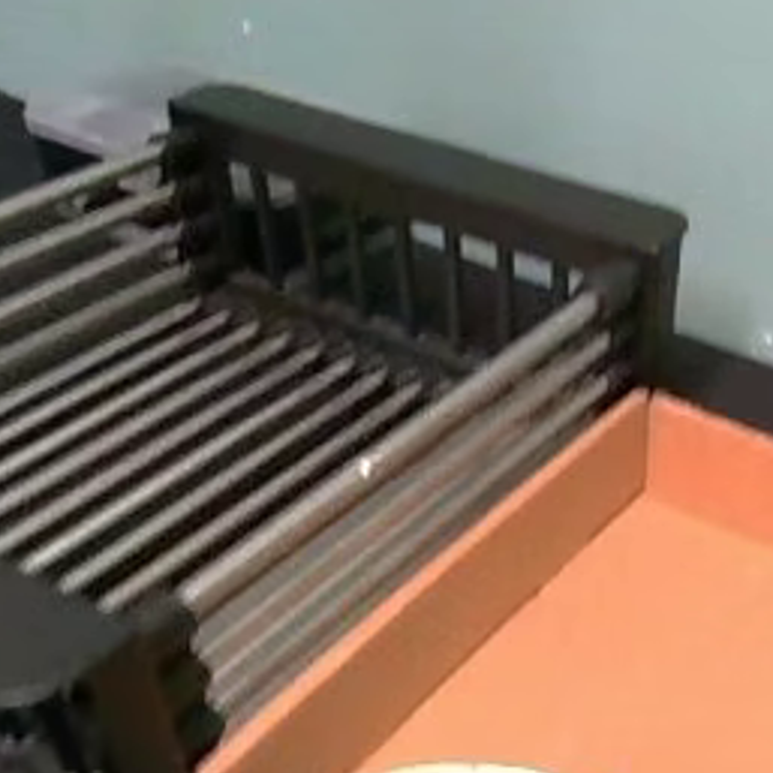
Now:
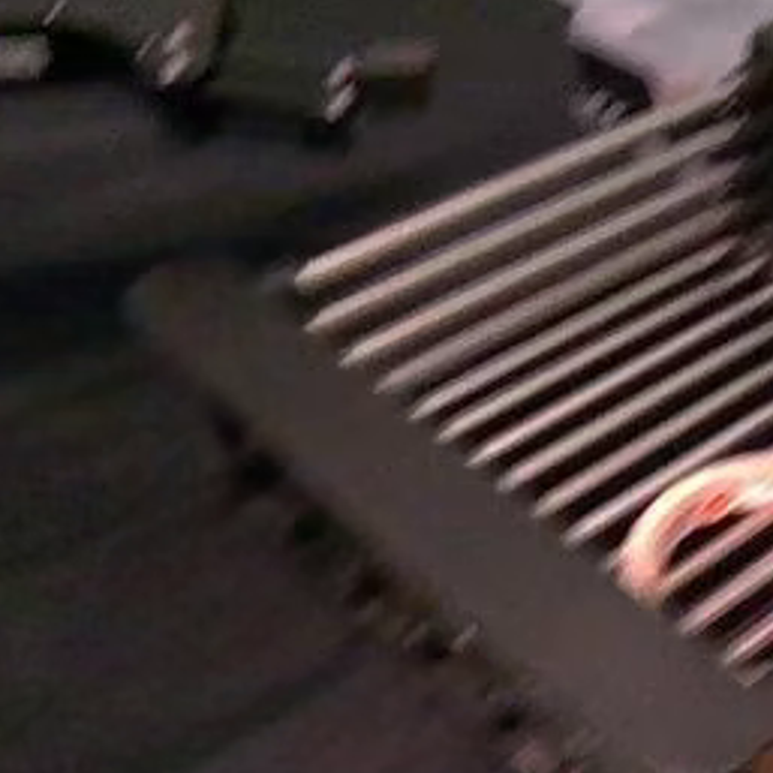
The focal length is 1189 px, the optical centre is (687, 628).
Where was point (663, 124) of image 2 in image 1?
[80, 187]
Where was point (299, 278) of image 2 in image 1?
out of view
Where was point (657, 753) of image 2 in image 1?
out of view
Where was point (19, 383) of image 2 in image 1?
out of view
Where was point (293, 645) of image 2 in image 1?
out of view
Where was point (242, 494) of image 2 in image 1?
out of view
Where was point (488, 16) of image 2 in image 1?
out of view
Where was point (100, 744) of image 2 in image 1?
out of view
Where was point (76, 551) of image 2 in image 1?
out of view
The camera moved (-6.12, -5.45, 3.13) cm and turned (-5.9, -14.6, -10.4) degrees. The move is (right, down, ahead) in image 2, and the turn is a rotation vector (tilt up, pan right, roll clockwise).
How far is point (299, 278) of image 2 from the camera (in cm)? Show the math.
Same point in image 1: out of view, so can't triangulate
Depth by eye ≈ 32.6 cm
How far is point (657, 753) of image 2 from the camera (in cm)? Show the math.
Same point in image 1: out of view, so can't triangulate
Depth by eye ≈ 20.8 cm
